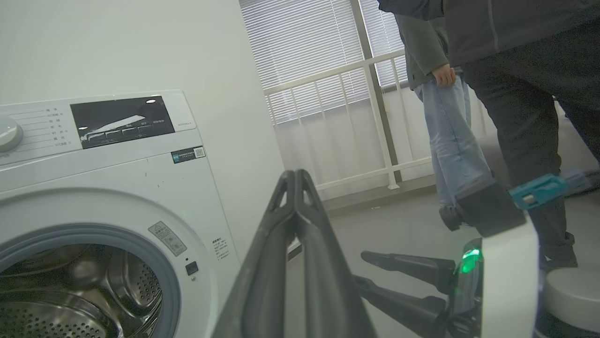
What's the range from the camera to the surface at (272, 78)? around 5.5 feet
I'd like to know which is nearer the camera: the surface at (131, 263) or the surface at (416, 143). the surface at (131, 263)
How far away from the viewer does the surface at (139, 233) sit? around 1.4 feet
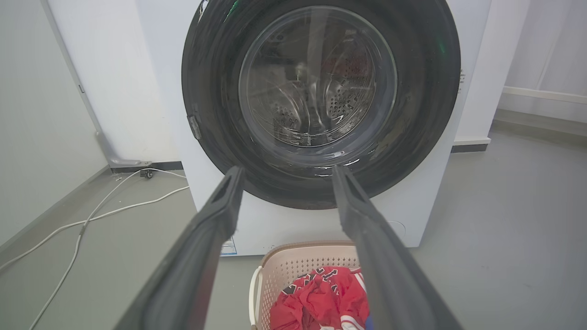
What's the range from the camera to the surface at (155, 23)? around 1.2 feet
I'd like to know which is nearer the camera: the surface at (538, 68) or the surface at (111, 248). the surface at (111, 248)
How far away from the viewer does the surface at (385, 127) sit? around 1.5 feet
